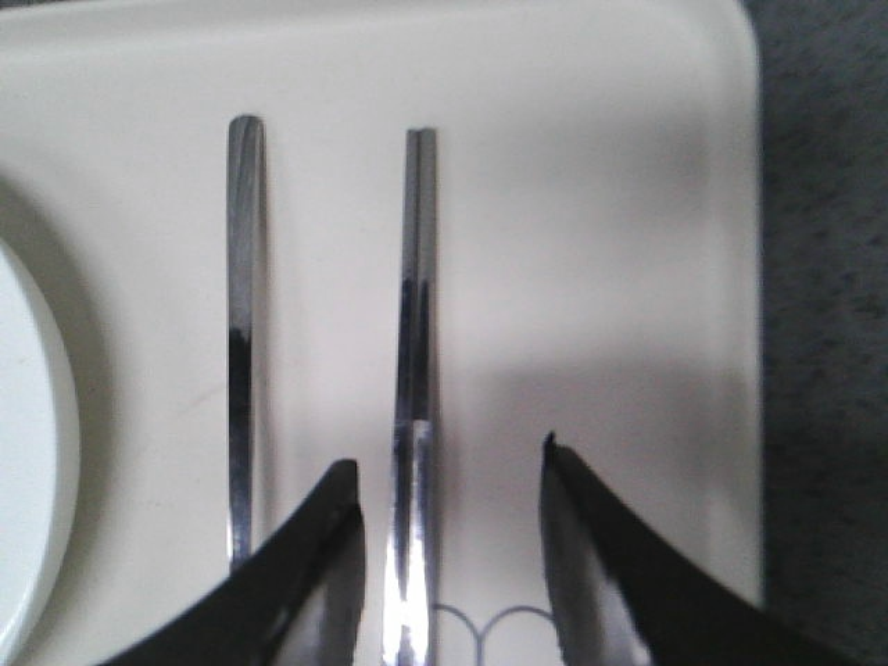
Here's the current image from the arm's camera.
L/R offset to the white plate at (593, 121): 4 cm to the right
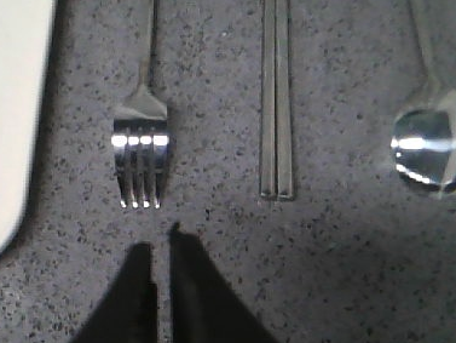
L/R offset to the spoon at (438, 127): 12 cm to the right
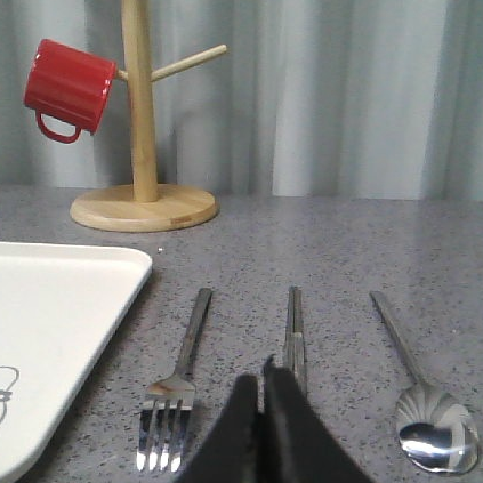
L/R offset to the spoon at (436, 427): 8 cm to the right
